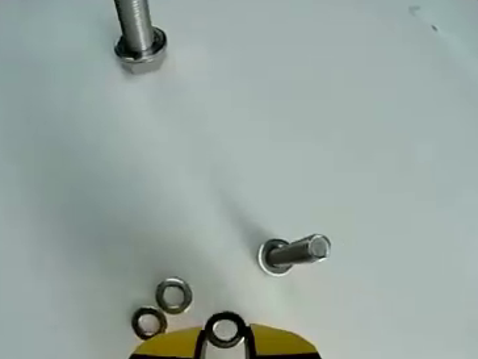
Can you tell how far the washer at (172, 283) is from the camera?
13.8 centimetres.
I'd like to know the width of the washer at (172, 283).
1.9 centimetres.
